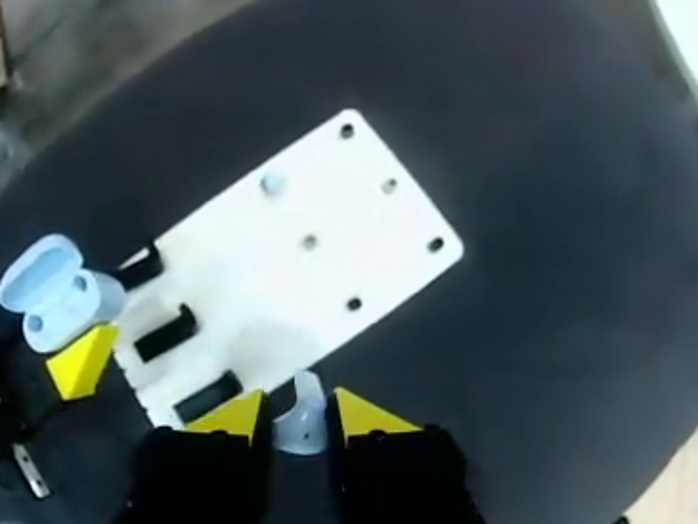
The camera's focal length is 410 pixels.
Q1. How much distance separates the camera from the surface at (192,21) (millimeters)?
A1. Around 1131mm.

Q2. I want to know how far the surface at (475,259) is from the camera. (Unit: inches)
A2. Close to 12.8in.

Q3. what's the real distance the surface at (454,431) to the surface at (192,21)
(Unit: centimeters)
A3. Roughly 140.4cm in a straight line.

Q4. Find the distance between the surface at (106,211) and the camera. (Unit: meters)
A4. Somewhere near 0.329m.

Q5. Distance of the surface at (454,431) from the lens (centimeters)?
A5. Maybe 30.7cm.

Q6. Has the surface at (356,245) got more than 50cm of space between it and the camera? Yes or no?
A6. no

